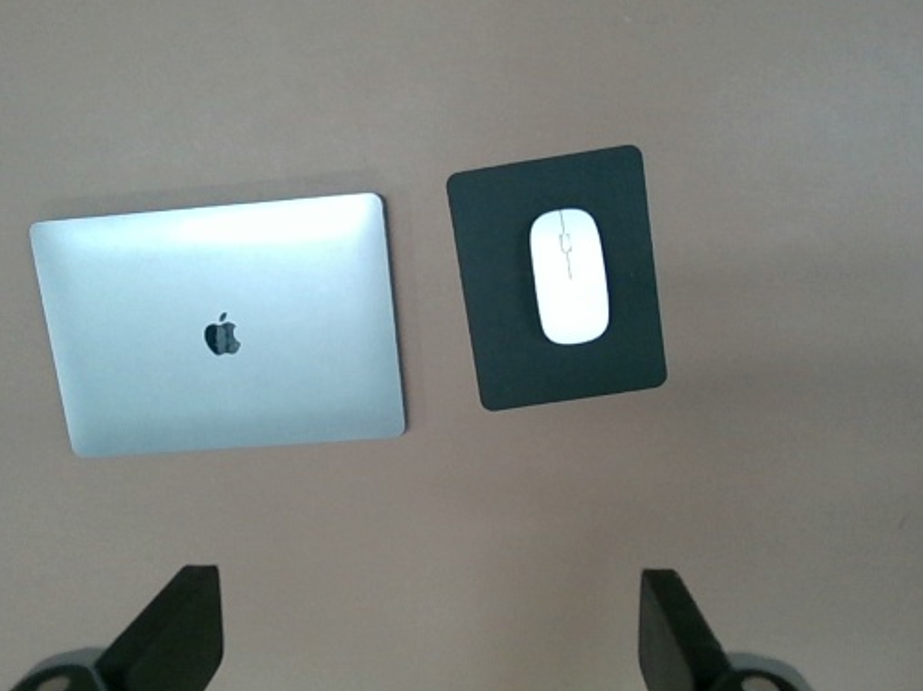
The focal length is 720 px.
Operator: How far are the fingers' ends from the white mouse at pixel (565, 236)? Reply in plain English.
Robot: The gap from the gripper tips to the white mouse at pixel (565, 236) is around 0.448 metres.
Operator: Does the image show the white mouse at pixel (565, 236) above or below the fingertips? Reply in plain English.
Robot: In the image, the white mouse at pixel (565, 236) is above the fingertips.
